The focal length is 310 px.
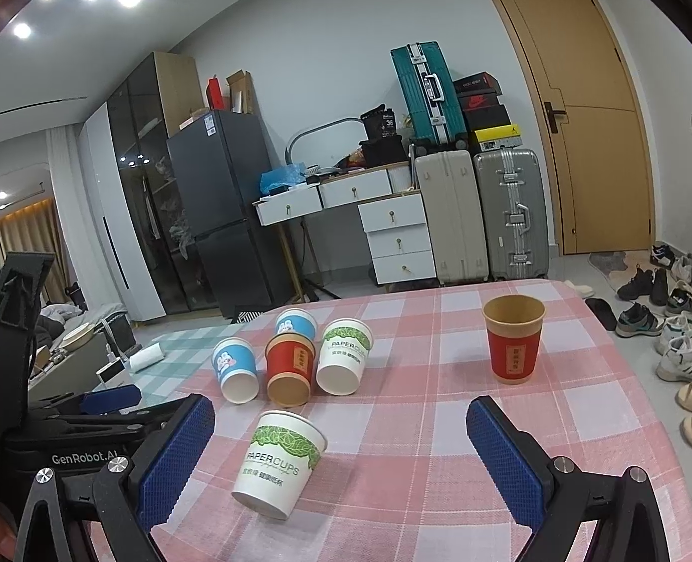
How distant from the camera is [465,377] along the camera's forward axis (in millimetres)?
346

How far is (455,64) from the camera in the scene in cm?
184.7

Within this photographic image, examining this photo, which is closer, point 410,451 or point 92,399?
point 92,399

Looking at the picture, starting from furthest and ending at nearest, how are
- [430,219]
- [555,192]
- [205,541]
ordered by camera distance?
1. [555,192]
2. [430,219]
3. [205,541]

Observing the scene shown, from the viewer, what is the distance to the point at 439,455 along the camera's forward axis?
0.808ft

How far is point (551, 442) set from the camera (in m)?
0.212

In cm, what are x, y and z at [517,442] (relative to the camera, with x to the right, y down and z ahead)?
(5.2, 4.7, 7.3)

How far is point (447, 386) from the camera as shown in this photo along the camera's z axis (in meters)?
0.338

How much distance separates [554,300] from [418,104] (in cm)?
153.7

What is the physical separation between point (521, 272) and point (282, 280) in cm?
164.8

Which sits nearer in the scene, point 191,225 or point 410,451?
point 410,451

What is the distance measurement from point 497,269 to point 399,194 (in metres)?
0.718

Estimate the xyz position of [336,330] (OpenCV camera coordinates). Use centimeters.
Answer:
(-1.3, 6.6, 40.6)

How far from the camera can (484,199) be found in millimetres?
1570

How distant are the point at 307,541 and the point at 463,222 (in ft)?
5.623

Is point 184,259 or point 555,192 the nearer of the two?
point 555,192

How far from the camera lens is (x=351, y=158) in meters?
1.923

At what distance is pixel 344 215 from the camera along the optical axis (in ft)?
7.698

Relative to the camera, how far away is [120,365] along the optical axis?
1.722 ft

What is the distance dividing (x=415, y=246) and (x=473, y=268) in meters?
0.378

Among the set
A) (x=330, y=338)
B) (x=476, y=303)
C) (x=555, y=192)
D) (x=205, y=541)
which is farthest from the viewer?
(x=555, y=192)

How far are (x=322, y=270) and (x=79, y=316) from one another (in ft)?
6.637

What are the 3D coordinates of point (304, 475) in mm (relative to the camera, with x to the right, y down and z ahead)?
(-35, 165, 223)
